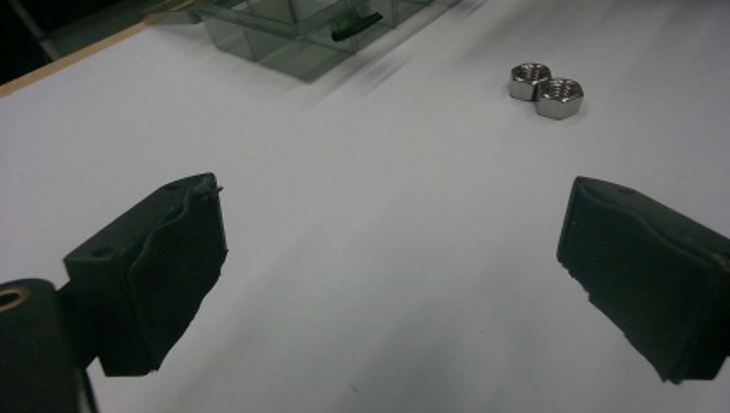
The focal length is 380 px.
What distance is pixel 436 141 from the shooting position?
8.02 inches

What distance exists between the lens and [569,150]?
0.609ft

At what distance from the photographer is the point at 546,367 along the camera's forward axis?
0.12m

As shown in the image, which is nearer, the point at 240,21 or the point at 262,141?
the point at 262,141

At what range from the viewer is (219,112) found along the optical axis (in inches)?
10.12

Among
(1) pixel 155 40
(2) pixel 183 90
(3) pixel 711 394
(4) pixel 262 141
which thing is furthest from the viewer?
(1) pixel 155 40

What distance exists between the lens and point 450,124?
21.2 centimetres

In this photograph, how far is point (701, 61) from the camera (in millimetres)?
220

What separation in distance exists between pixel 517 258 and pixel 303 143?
0.437ft

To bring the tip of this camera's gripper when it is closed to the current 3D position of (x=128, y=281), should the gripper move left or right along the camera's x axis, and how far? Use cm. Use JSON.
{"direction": "left", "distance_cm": 5.0}

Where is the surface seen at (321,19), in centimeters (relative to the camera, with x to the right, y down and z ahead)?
(-2.8, -12.0, 24.0)

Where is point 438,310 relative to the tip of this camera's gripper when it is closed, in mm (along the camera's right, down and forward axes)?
(17, 37, 27)

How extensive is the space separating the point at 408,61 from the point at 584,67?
0.371 ft

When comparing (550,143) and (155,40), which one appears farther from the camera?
(155,40)

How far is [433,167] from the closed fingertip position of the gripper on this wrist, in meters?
0.09

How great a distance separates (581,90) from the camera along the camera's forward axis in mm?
198

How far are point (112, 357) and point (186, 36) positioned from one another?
37.2 cm

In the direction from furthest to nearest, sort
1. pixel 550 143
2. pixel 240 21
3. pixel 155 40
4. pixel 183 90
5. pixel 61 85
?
pixel 155 40
pixel 61 85
pixel 183 90
pixel 240 21
pixel 550 143

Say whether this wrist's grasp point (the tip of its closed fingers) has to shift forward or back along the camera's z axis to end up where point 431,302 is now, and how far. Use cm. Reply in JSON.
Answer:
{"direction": "forward", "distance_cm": 3.0}

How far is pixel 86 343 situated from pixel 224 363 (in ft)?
0.27

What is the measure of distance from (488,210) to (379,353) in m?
0.08

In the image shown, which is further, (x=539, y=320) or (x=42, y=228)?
(x=42, y=228)

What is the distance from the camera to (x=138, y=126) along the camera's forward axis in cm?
25.9

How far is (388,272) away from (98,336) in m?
0.10

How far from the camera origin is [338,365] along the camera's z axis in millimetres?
130

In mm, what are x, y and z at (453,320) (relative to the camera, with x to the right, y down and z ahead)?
(32, 41, 135)

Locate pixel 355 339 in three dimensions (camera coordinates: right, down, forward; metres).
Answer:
(-0.003, 0.048, 0.136)
